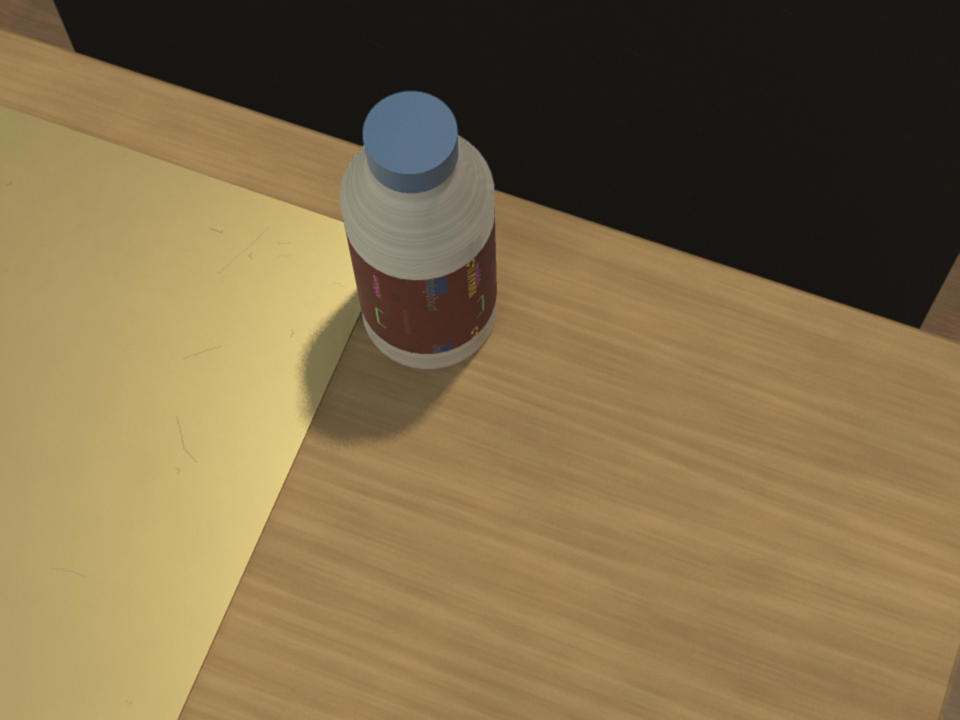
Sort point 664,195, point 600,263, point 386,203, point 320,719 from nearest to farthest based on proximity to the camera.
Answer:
1. point 386,203
2. point 320,719
3. point 600,263
4. point 664,195

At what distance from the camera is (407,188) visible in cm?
56.5

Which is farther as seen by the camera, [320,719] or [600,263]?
[600,263]

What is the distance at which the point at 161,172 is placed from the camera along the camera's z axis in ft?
2.332

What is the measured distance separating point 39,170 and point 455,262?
0.685 feet

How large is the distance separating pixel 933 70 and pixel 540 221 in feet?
1.748

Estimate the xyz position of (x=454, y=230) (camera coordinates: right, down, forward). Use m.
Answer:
(-0.008, -0.043, 0.585)

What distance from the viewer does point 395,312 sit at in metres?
0.631

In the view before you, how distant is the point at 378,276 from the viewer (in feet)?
1.995

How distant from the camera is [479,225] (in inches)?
23.30

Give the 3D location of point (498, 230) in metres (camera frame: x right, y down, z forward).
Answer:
(0.007, -0.051, 0.700)

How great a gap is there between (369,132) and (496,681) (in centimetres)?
20.4

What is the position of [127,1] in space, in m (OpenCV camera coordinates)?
(-0.291, -0.296, 1.463)

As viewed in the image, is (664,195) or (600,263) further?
(664,195)

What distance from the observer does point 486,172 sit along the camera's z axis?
0.598 meters

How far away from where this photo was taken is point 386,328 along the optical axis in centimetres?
65.0

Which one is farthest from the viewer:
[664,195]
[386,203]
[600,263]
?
[664,195]

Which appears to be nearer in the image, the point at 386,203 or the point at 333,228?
the point at 386,203

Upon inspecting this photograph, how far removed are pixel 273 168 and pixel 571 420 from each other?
0.160 metres

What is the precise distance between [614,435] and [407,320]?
93 millimetres

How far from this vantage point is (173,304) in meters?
0.688

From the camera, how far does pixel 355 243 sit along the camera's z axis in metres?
0.599
